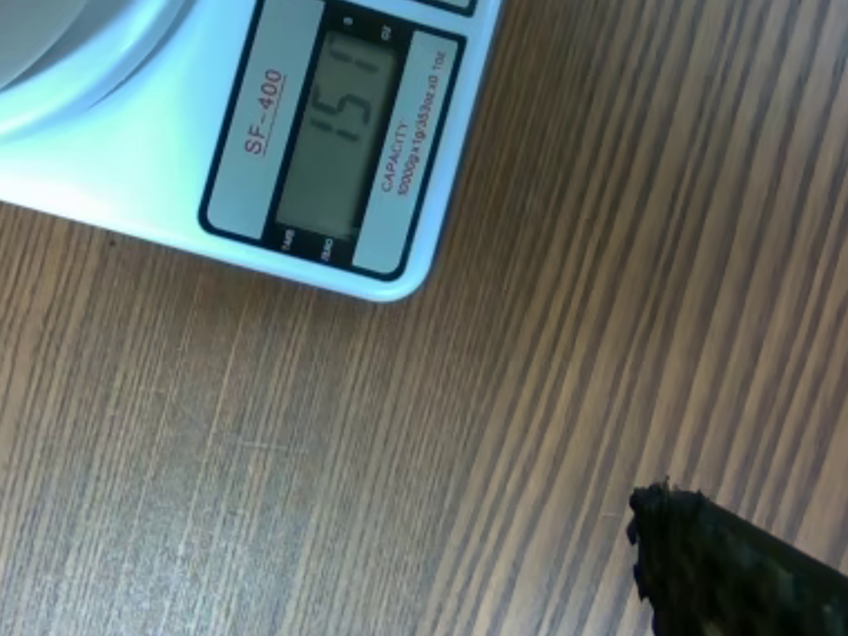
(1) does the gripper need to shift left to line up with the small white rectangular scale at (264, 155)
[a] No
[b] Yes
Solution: [b] Yes
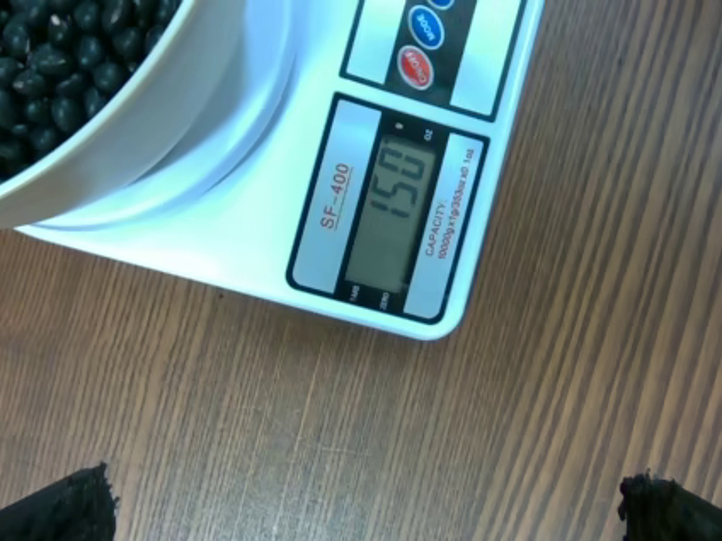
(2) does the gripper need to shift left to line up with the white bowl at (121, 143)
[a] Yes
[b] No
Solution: [a] Yes
